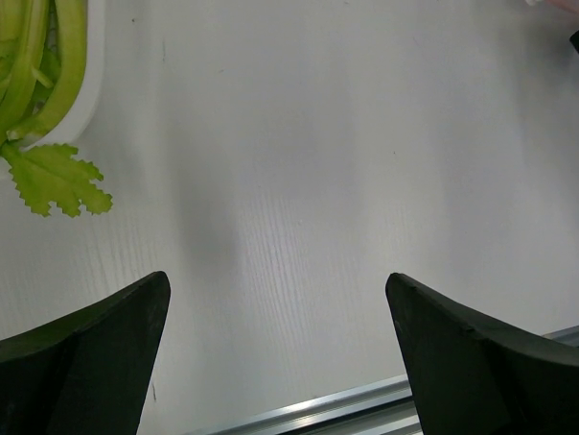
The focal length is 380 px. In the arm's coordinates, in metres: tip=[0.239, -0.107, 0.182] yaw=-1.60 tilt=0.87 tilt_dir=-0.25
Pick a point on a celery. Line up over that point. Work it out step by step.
Celery: pixel (37, 125)
Going straight down, the gripper lands at: (231, 251)
Offset right in the picture ≈ -0.120 m
Offset up in the picture ≈ 0.079 m
Picture right, in the arm's axes = (cos(yaw), sin(yaw)) = (cos(-1.60), sin(-1.60)) = (-0.029, -1.000)
Picture up, in the arm's axes = (-sin(yaw), cos(yaw)) = (1.000, -0.029)
Move = offset right * picture right + offset up * picture up = -0.120 * (-0.029, -1.000) + 0.079 * (1.000, -0.029) = (0.082, 0.118) m
Goal = tip + move = (0.239, -0.107) + (0.082, 0.118) = (0.321, 0.011) m
Length of the move = sqrt(0.082^2 + 0.118^2) = 0.144 m
Lined up before the move (within 0.02 m)? 0.144 >= 0.02, so no
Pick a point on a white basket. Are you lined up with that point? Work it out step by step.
White basket: pixel (74, 124)
Going straight down, the gripper lands at: (231, 251)
Offset right in the picture ≈ -0.098 m
Offset up in the picture ≈ 0.077 m
Picture right, in the arm's axes = (cos(yaw), sin(yaw)) = (cos(-1.60), sin(-1.60)) = (-0.029, -1.000)
Picture up, in the arm's axes = (-sin(yaw), cos(yaw)) = (1.000, -0.029)
Move = offset right * picture right + offset up * picture up = -0.098 * (-0.029, -1.000) + 0.077 * (1.000, -0.029) = (0.080, 0.096) m
Goal = tip + move = (0.239, -0.107) + (0.080, 0.096) = (0.319, -0.011) m
Length of the move = sqrt(0.080^2 + 0.096^2) = 0.125 m
Lined up (within 0.02 m)? 0.125 >= 0.02, so no
